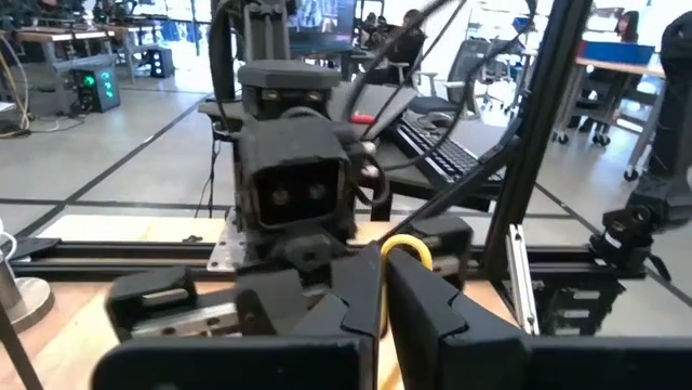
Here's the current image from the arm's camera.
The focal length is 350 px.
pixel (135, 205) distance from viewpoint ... 233.6 centimeters
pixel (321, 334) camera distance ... 5.9 centimeters
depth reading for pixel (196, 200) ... 244.0 centimeters
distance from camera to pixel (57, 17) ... 385.7 centimeters
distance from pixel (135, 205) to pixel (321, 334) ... 268.9 centimeters
